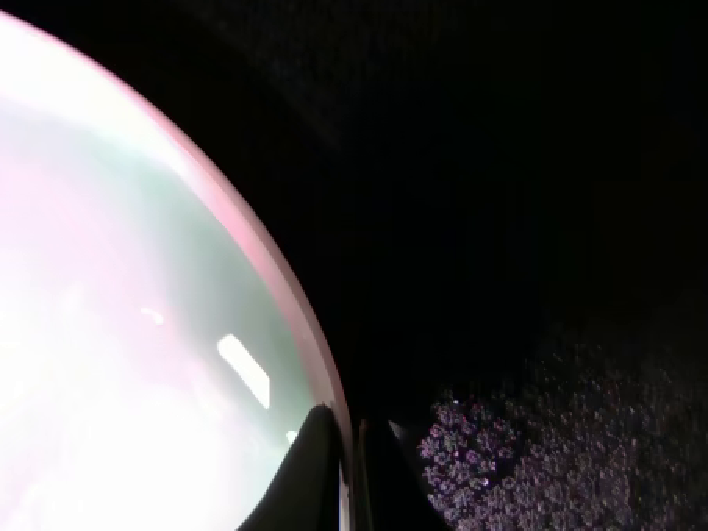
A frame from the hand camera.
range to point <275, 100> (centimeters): 10
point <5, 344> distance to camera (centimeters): 11
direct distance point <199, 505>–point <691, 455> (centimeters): 10
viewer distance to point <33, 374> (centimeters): 11
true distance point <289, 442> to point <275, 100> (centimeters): 7
